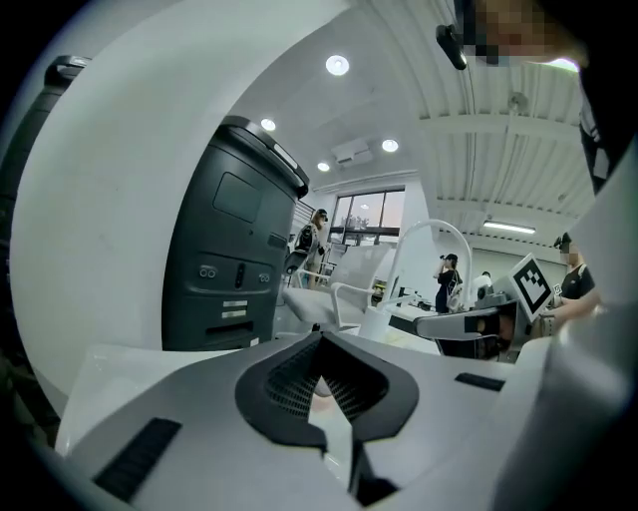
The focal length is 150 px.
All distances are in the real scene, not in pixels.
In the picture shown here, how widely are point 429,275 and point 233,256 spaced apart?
15.495 ft

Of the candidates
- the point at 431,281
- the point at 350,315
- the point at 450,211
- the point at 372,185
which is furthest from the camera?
the point at 372,185

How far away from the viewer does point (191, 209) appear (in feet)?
1.085

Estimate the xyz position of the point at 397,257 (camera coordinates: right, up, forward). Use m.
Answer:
(0.178, -0.005, 0.320)

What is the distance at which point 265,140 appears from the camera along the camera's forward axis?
0.406 m

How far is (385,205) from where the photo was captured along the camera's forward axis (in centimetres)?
524.3

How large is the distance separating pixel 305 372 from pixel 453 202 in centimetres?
384.6

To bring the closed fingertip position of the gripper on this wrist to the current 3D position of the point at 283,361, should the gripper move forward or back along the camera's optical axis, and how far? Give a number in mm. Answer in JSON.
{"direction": "back", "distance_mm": 44}

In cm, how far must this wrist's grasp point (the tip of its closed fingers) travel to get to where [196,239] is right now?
44.1

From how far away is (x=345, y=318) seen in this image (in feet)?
2.298

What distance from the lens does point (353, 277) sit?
1006mm

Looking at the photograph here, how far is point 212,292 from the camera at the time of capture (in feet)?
1.337

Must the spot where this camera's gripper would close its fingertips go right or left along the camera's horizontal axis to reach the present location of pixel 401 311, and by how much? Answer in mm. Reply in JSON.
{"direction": "right", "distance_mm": 586}

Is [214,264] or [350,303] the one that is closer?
[214,264]

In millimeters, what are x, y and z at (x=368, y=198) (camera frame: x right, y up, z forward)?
(2006, 2355, 5749)

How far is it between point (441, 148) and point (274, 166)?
236.4 centimetres

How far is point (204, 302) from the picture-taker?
385mm

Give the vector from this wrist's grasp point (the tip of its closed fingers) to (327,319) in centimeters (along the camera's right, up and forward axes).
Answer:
(3.2, -25.0, 56.9)

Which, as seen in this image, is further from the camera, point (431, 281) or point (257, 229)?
point (431, 281)

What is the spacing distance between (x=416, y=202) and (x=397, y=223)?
95.4 cm

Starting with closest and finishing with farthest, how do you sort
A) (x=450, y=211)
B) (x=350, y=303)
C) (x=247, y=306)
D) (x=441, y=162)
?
(x=247, y=306), (x=350, y=303), (x=441, y=162), (x=450, y=211)

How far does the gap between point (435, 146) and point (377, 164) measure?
130.46 inches

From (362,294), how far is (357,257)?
0.335m

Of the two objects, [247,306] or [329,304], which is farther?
[329,304]

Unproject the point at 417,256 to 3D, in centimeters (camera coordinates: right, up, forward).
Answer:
(294.6, -3.7, 405.7)

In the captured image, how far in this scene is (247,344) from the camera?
1.726 feet

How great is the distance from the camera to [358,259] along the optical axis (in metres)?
1.098
